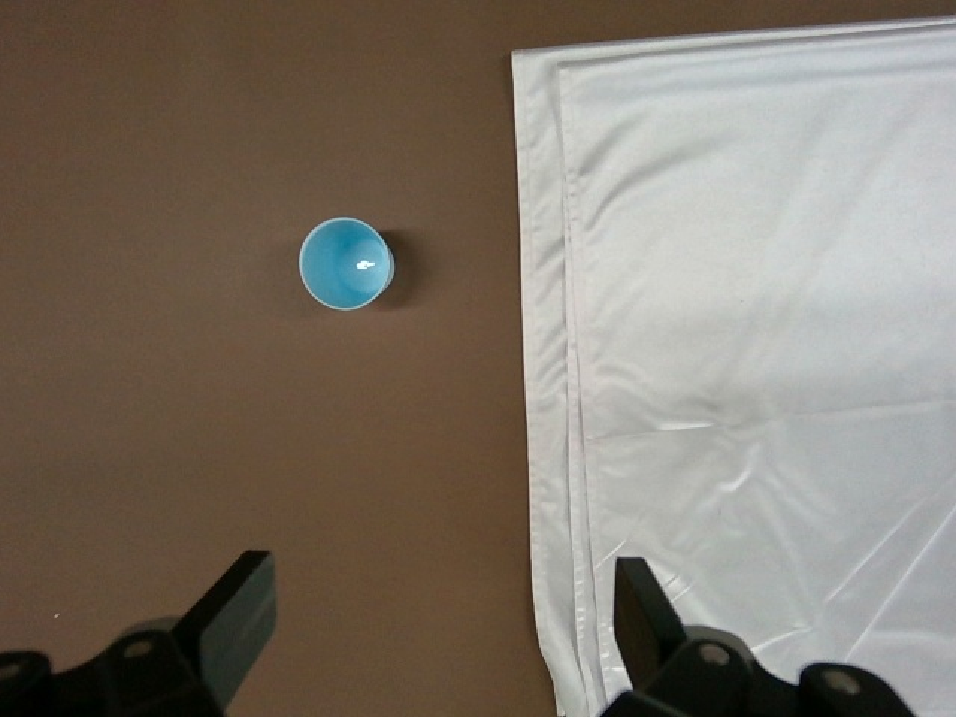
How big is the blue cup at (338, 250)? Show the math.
Physical size: about 8.5 cm
Edge pixels: (324, 222), (365, 304)
Size in pixels = sqrt((365 - 324)^2 + (304 - 222)^2) = 92 px
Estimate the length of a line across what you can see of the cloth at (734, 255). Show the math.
Physical size: about 58.8 cm
Edge pixels: (734, 34), (736, 631)
Size in pixels = sqrt((736 - 734)^2 + (631 - 34)^2) = 597 px
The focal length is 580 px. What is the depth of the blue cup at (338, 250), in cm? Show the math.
Distance = focal length * physical size / size in pixels = 580 * 8.5 / 92 = 53.6 cm
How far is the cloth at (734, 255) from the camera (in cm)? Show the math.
Distance = focal length * physical size / size in pixels = 580 * 58.8 / 597 = 57.1 cm
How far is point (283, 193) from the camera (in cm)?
55.5
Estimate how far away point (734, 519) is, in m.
0.586
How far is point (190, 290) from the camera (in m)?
0.569
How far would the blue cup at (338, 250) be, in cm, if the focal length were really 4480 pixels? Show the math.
Distance = focal length * physical size / size in pixels = 4480 * 8.5 / 92 = 413.9 cm
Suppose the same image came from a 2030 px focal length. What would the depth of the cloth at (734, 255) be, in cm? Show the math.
Distance = focal length * physical size / size in pixels = 2030 * 58.8 / 597 = 199.9 cm
